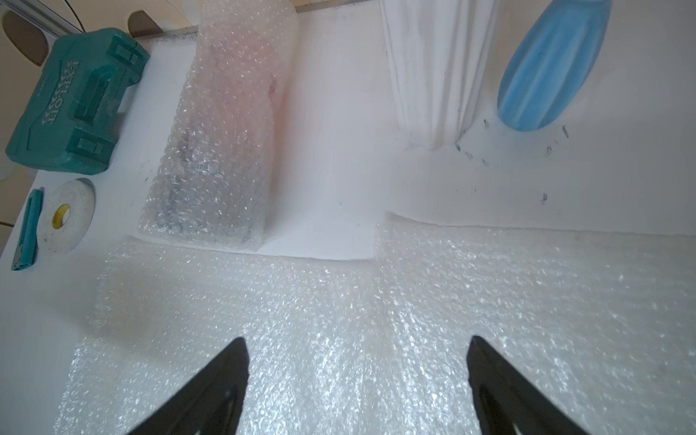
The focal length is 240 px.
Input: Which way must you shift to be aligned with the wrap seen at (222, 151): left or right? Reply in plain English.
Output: To grasp the wrap seen at (222, 151), the jaws have to slide left.
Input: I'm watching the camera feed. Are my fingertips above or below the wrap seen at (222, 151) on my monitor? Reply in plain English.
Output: The fingertips appear below the wrap seen at (222, 151) in the frame.
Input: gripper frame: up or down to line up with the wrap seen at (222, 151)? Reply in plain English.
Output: For pointing at the wrap seen at (222, 151), the required vertical shift in the end effector's frame is up.
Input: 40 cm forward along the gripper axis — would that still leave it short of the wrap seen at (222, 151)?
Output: No
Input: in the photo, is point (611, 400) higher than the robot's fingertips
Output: No.
